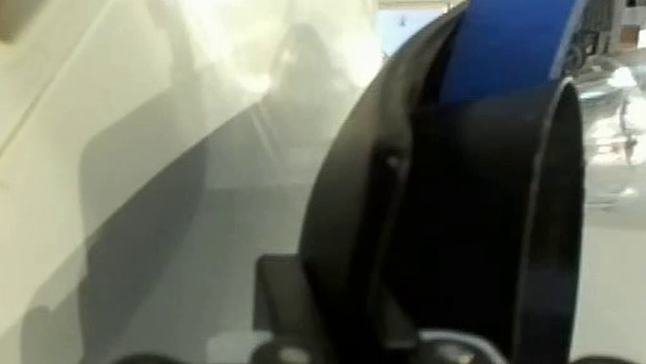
Please tell me the depth of point (353, 215) as seen from the camera.
Options: 15.6 centimetres | 8.2 centimetres | 29.7 centimetres | 4.3 centimetres
15.6 centimetres
So how far is point (241, 187) from point (95, 20)?
Options: 13.8 centimetres | 9.2 centimetres
9.2 centimetres
How much further away from here is point (227, 32) than point (146, 274)?
Options: 12.5 centimetres | 4.5 centimetres | 7.5 centimetres
4.5 centimetres
Looking at this photo, what's the depth of point (241, 187)?
Options: 8.4 centimetres | 17.8 centimetres | 25.9 centimetres | 12.2 centimetres
25.9 centimetres
Which has the lower depth value, point (268, 333) or point (95, 20)?
Options: point (268, 333) | point (95, 20)
point (268, 333)
So how far away from us is point (78, 120) in this picture?
Options: 5.1 centimetres | 9.3 centimetres | 2.8 centimetres | 17.0 centimetres
17.0 centimetres
